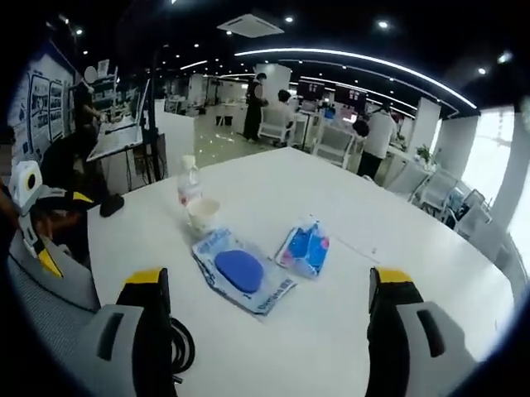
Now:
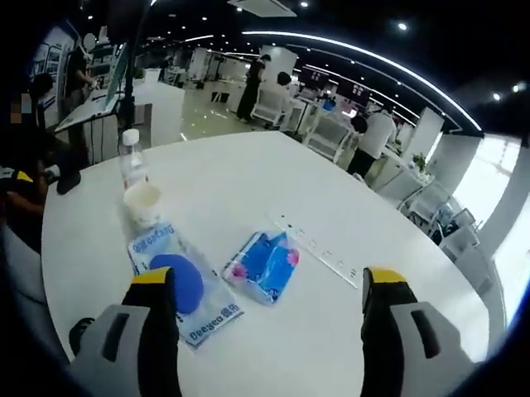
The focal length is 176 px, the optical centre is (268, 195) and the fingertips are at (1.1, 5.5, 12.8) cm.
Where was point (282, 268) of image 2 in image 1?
[318, 250]
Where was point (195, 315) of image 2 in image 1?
[260, 291]
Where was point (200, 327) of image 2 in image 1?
[266, 299]
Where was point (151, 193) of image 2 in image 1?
[210, 204]
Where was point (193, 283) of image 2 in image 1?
[253, 268]
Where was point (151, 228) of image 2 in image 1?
[211, 233]
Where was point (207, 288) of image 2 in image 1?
[266, 270]
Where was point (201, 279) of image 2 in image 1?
[260, 264]
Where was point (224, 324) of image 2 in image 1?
[284, 294]
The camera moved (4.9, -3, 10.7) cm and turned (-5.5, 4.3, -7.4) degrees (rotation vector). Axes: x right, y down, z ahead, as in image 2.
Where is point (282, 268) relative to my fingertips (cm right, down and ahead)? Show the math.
Match in image 1: (318, 250)
Lens distortion: small
With the camera's turn undone = (318, 250) rotated by (5.5, -4.3, 7.4) degrees = (297, 236)
Parallax in y = 236 - 268 = -32 px
Pixels from centre = 236 - 195 = 41 px
Depth = (focal length × move down - pixels from centre × move ahead) / parallax = (176 × (-3) - 41 × 10.7) / (-32) = (-528 - 438.7) / (-32) = -966.7 / (-32) = 30.2 cm
Right of the camera ≈ 2.6 cm
Down from the camera ≈ 13.4 cm
From the fingertips = (right, down, depth) - fingertips = (2.6, 13.4, 30.2) - (1.1, 5.5, 12.8) = (1.5, 7.9, 17.4) cm
Would closing now pinch that exact spot? no
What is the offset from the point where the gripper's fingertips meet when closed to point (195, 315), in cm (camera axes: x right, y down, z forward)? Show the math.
Match in image 1: (260, 291)
Lens distortion: too large to triangulate
Depth by eye ≈ 19.8 cm
Right of the camera ≈ -10.7 cm
Down from the camera ≈ 17.9 cm
From the fingertips = (right, down, depth) - fingertips = (-10.7, 17.9, 19.8) - (1.1, 5.5, 12.8) = (-11.8, 12.4, 7.0) cm
Would closing now pinch that exact spot? no
